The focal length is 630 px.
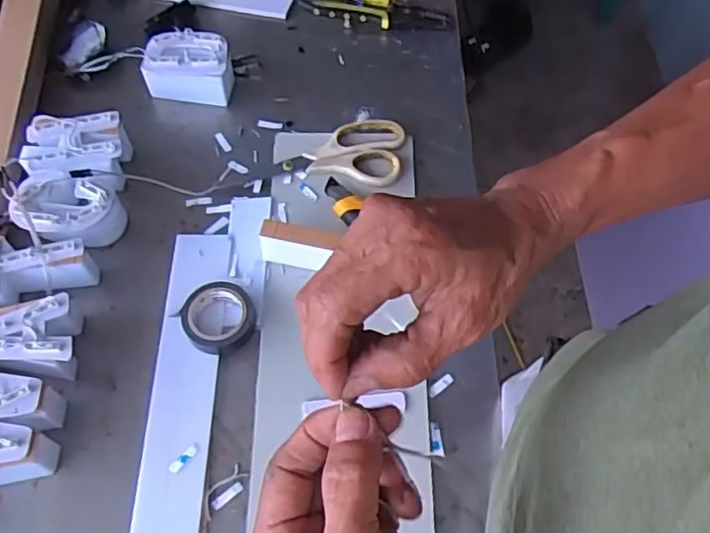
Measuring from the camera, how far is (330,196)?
0.602m

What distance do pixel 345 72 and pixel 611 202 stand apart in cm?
44.3

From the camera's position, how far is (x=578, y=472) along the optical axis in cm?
28.7

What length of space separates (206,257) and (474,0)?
1.361 m

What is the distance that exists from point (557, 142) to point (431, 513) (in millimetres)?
1414

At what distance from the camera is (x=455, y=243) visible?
264 mm

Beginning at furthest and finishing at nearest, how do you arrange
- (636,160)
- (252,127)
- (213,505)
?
(252,127) → (213,505) → (636,160)

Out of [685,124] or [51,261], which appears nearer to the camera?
[685,124]

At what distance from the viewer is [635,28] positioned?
1779 mm

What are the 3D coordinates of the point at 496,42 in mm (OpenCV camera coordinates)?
(380, -603, 1707)

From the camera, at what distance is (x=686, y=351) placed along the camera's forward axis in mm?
268

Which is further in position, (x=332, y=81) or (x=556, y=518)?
(x=332, y=81)

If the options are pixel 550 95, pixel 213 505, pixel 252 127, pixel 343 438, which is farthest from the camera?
pixel 550 95

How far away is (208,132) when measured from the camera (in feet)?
2.157

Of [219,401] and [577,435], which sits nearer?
[577,435]

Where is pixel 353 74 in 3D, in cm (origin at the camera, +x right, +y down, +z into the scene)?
(-0.2, -20.9, 69.4)

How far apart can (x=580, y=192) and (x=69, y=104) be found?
57.6 cm

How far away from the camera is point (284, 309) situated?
0.556 metres

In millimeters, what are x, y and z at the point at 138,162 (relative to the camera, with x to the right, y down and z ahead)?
(-215, -104, 632)

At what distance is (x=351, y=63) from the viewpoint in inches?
27.71

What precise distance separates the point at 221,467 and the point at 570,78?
1.611m

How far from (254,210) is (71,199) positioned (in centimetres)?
16.2

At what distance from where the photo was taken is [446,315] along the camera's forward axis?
0.276m
